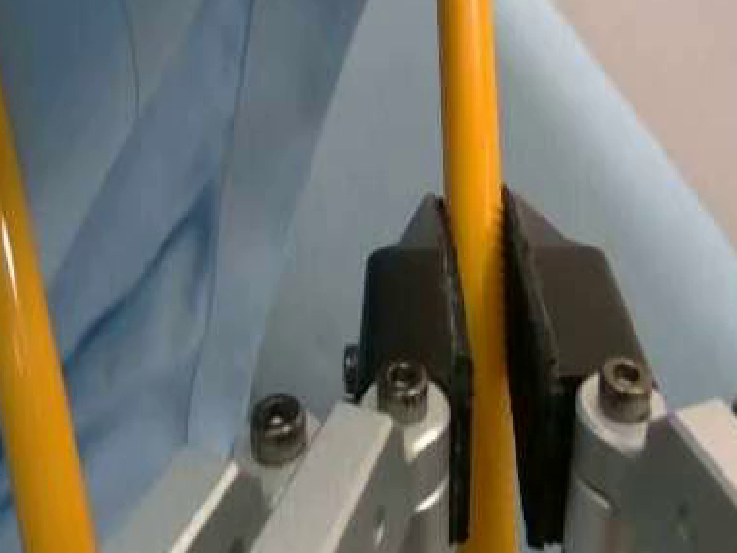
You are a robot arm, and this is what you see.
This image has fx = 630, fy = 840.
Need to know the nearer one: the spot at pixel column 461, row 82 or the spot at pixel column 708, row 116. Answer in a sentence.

That would be the spot at pixel column 461, row 82.

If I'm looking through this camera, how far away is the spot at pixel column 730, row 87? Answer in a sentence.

It's 55.0 centimeters away.

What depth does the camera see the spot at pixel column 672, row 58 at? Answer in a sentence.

I'd say 56.2 centimeters.

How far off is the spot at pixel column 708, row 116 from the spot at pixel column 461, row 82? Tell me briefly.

Estimated: 54.1 centimeters.

